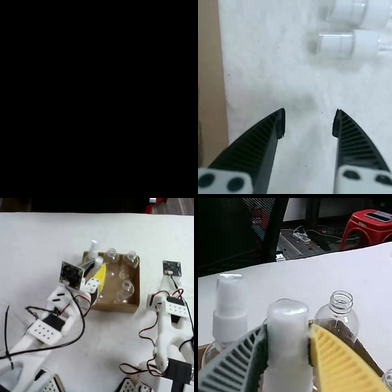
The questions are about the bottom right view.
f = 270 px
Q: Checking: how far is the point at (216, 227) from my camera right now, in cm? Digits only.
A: 53.6
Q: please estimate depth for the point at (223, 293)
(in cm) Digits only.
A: 17.2
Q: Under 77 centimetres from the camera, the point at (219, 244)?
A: yes
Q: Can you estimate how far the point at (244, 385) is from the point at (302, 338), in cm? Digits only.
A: 4.1
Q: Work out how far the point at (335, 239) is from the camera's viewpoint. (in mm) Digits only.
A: 2181
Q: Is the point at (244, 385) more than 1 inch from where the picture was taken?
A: yes
